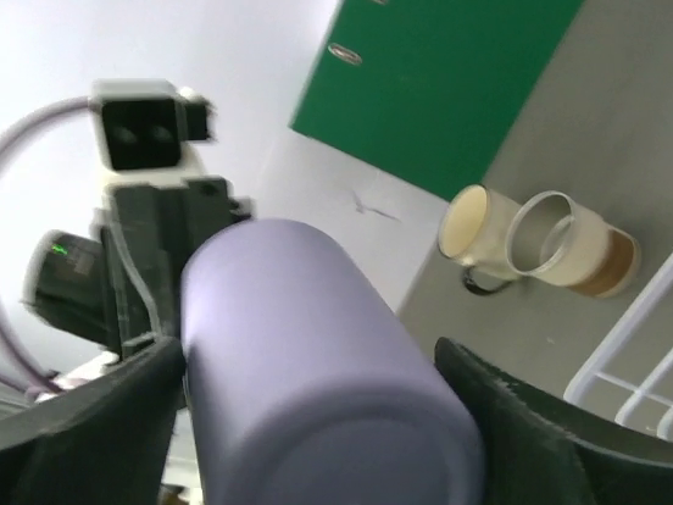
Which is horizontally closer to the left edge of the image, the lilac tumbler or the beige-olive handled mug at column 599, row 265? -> the lilac tumbler
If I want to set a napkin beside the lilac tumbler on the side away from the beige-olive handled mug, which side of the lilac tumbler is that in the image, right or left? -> left
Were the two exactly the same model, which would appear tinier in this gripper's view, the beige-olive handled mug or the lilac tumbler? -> the beige-olive handled mug
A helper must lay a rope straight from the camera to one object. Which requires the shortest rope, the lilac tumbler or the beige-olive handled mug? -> the lilac tumbler
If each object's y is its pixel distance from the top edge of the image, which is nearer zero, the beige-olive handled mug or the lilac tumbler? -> the beige-olive handled mug
